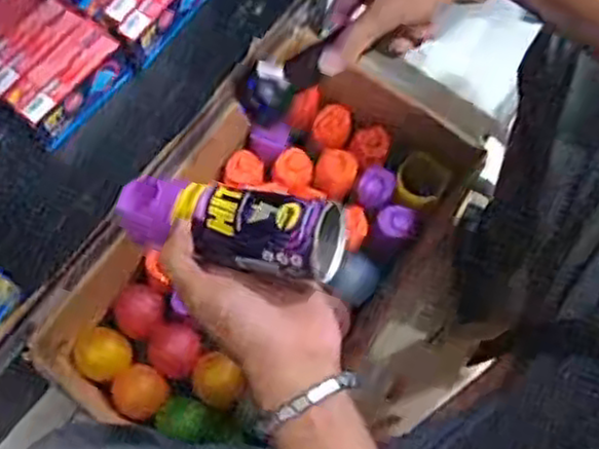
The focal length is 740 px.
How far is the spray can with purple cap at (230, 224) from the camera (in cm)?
49.2
